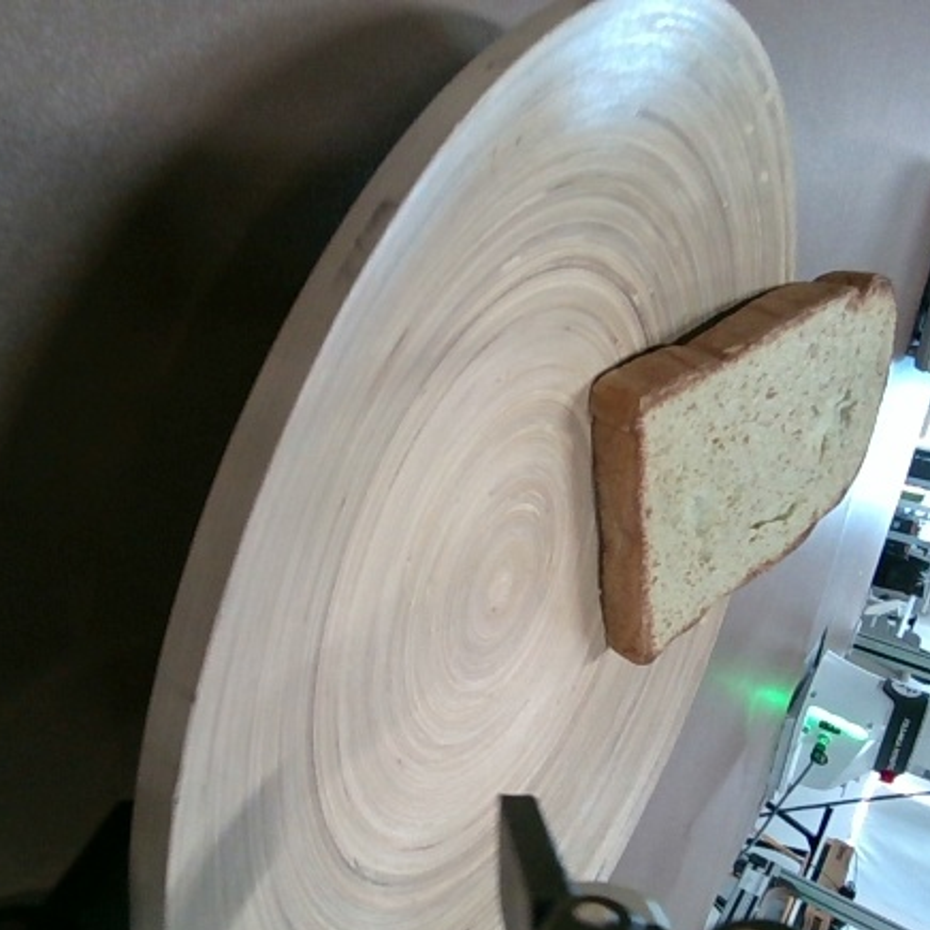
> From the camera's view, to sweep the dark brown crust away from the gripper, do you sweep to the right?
yes
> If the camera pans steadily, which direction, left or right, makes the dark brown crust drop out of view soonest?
left
